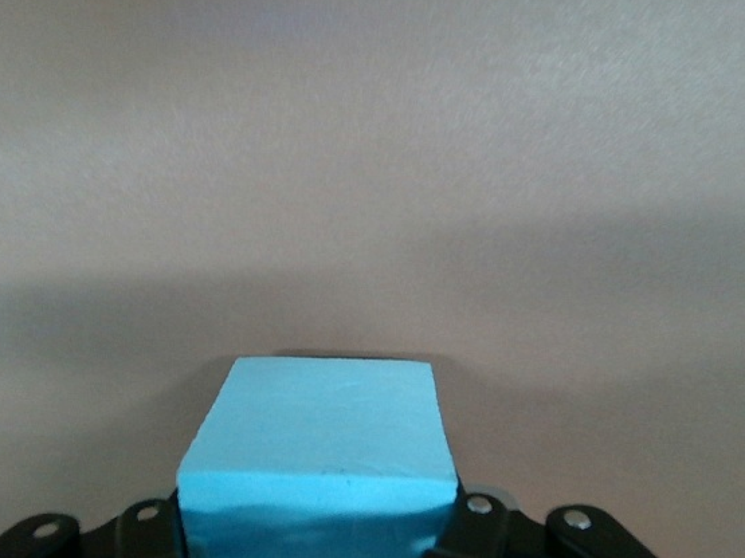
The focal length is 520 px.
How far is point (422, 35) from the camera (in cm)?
16.5
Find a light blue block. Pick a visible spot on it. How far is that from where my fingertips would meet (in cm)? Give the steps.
Where the fingertips would meet: pixel (327, 452), depth ~ 16.4 cm
Light blue block: pixel (318, 476), depth ~ 10.7 cm
Ahead = object depth - fingertip depth = 10.7 - 16.4 = -5.7 cm
Right of the fingertips ~ 0.2 cm
Down from the fingertips ~ -1.6 cm
Distance = sqrt(ahead**2 + right**2 + down**2) = sqrt((-5.7)**2 + 0.2**2 + (-1.6)**2) = 5.9 cm
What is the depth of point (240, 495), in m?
0.108
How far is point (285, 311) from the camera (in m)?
0.179
